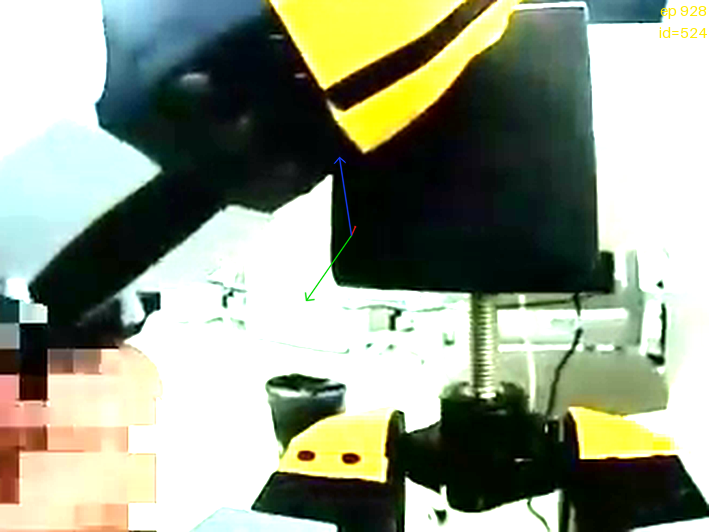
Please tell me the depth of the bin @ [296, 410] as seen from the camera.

53.6 inches

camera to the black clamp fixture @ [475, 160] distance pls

2.9 inches

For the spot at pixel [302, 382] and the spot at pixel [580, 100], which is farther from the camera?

The spot at pixel [302, 382]

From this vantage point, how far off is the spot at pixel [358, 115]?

2.5 inches

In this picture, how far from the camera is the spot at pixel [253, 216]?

3.3 inches

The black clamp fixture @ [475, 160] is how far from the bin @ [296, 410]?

54.5 inches

